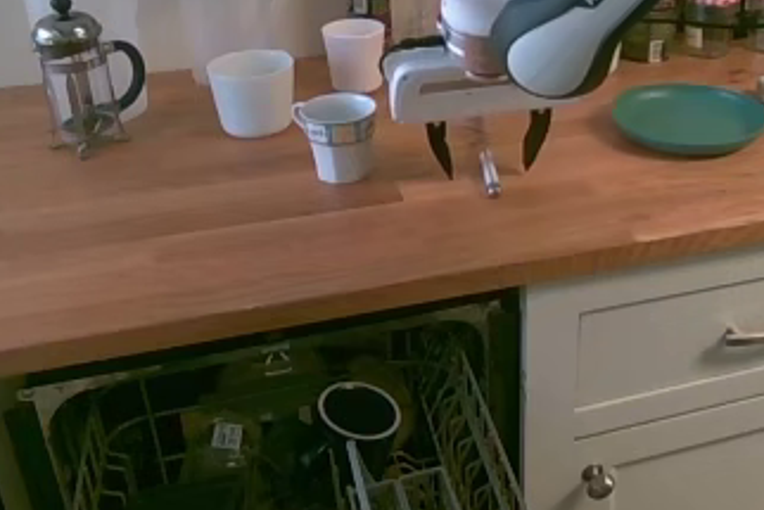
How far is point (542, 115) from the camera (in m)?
0.983
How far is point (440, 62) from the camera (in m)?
0.907
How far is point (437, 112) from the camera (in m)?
0.947
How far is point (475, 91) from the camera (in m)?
0.935
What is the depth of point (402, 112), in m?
0.940
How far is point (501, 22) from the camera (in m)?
0.749
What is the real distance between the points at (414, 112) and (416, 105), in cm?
1.0
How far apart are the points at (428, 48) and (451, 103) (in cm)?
6.7
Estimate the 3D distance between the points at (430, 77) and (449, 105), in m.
0.044
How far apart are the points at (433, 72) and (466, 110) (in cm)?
6.3
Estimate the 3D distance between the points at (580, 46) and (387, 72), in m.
0.257
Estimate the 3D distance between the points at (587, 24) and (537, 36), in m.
0.040
